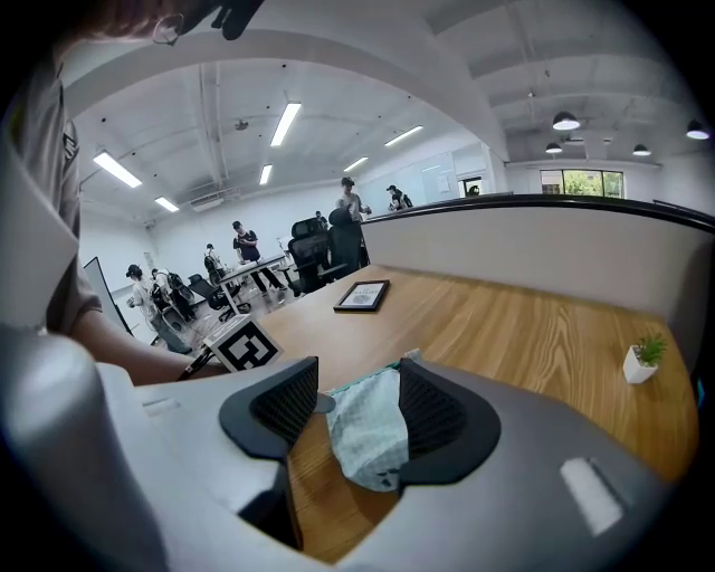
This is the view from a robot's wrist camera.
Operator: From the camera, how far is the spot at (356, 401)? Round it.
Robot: 0.2 metres
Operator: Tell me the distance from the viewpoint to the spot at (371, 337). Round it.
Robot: 0.4 metres
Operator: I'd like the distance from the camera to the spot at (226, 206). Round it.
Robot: 4.2 metres
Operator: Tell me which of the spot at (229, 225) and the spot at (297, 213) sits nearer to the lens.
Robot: The spot at (229, 225)
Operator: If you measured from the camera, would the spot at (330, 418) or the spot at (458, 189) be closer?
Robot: The spot at (330, 418)
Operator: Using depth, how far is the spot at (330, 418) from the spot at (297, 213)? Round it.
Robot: 6.1 metres
